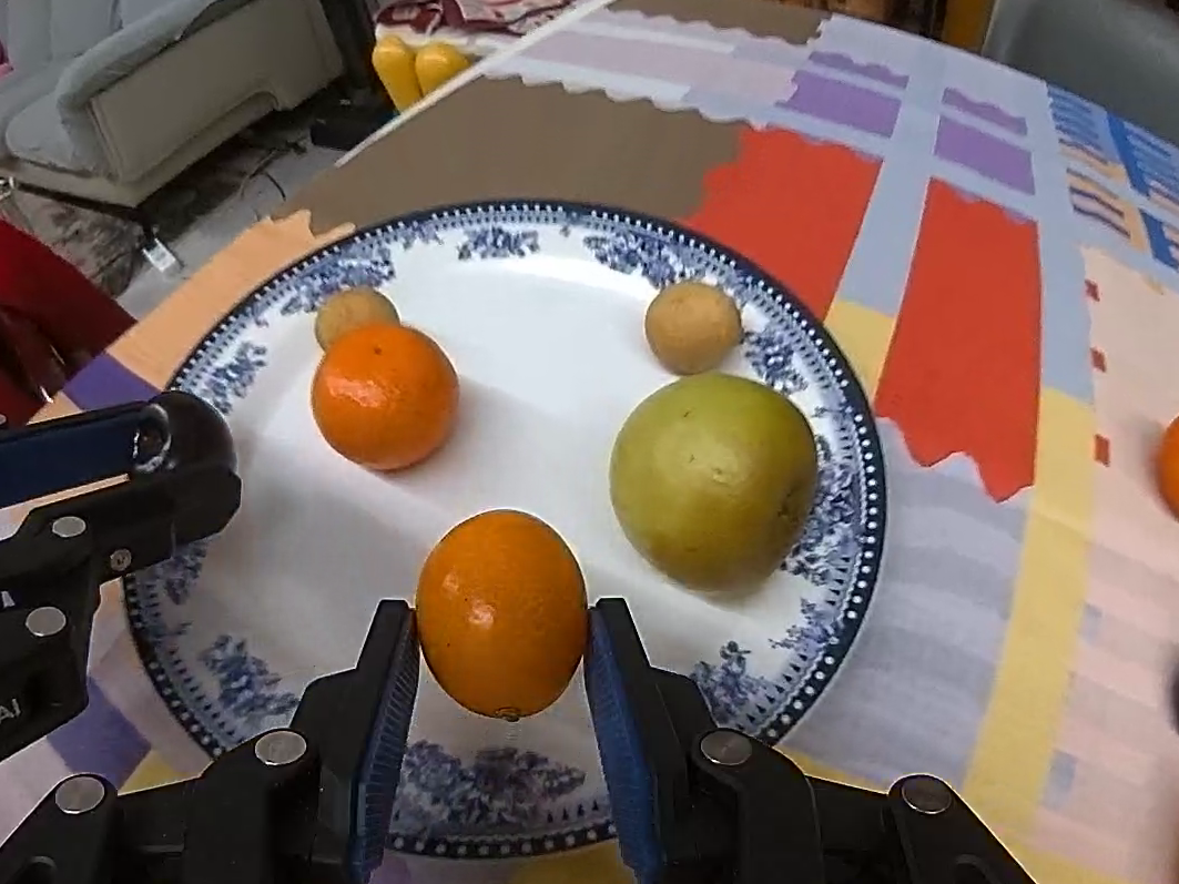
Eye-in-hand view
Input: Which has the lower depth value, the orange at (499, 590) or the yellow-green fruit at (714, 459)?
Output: the orange
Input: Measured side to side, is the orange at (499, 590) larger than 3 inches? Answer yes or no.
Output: no
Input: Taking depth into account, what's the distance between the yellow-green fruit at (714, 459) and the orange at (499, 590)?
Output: 5.3 centimeters
